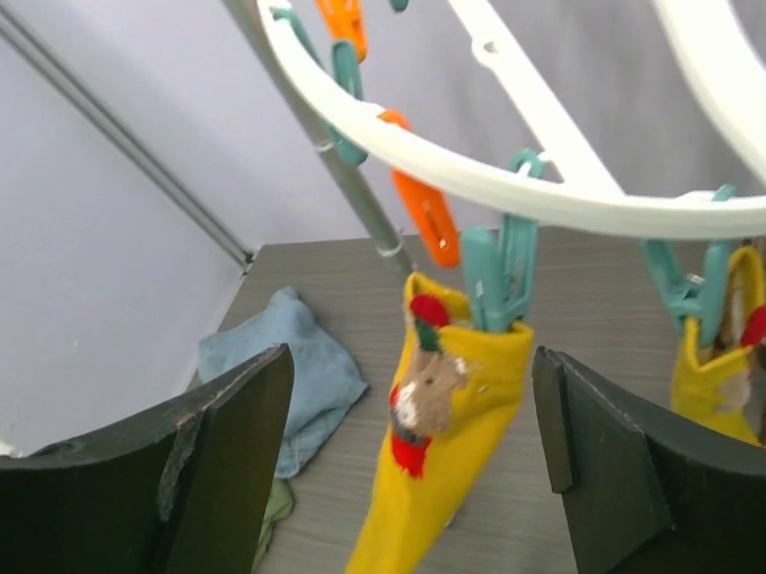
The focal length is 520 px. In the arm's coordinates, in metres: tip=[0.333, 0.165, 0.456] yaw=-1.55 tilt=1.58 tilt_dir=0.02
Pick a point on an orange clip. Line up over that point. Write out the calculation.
Orange clip: at (339, 21)
Going straight down, the gripper lands at: (480, 447)
Gap right in the image ≈ -0.037 m
Gap up in the image ≈ 0.218 m
Image right, in the arm's axes = (cos(yaw), sin(yaw)) = (cos(-1.55), sin(-1.55)) = (0.021, -1.000)
Image up, in the arm's axes = (-sin(yaw), cos(yaw)) = (1.000, 0.021)
Move = gap right × image right + gap up × image up = -0.037 × (0.021, -1.000) + 0.218 × (1.000, 0.021) = (0.217, 0.042) m
New position = tip + move = (0.333, 0.165) + (0.217, 0.042) = (0.550, 0.207) m
Length of the move = √(0.217² + 0.042²) = 0.221 m
Lined up before the move (within 0.02 m)? 0.221 ≥ 0.02, so no
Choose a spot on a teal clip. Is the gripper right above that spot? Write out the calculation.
Teal clip: at (697, 297)
Going straight down, the gripper lands at: (480, 447)
Gap right in the image ≈ 0.089 m
Gap up in the image ≈ 0.041 m
Image right, in the arm's axes = (cos(yaw), sin(yaw)) = (cos(-1.55), sin(-1.55)) = (0.021, -1.000)
Image up, in the arm's axes = (-sin(yaw), cos(yaw)) = (1.000, 0.021)
Move = gap right × image right + gap up × image up = 0.089 × (0.021, -1.000) + 0.041 × (1.000, 0.021) = (0.043, -0.088) m
New position = tip + move = (0.333, 0.165) + (0.043, -0.088) = (0.376, 0.077) m
Length of the move = √(0.043² + (-0.088)²) = 0.098 m
Lined up (within 0.02 m)? 0.098 ≥ 0.02, so no
